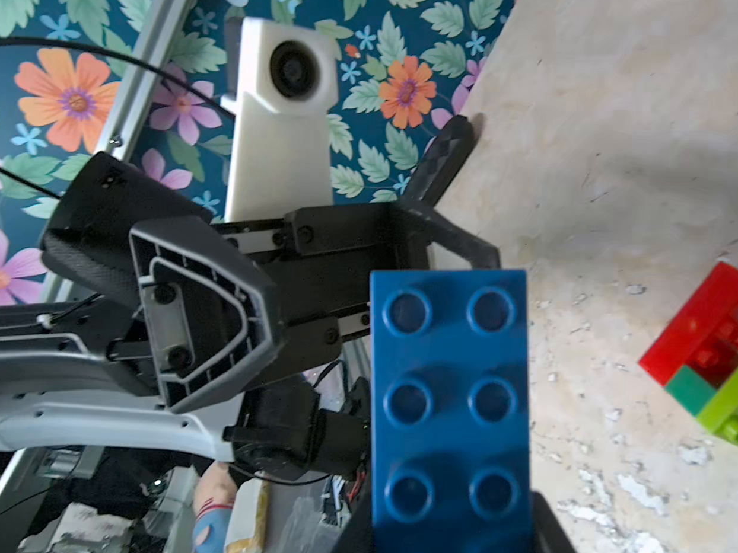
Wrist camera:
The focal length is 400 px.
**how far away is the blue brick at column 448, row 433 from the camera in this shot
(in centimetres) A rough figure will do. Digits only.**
8

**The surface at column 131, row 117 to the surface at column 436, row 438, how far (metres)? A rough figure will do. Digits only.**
0.64

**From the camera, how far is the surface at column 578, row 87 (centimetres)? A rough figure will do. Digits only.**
37

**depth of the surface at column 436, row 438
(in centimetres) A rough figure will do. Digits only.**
8

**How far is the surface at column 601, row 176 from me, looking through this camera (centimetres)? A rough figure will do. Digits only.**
30

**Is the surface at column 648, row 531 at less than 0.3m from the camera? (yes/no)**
yes

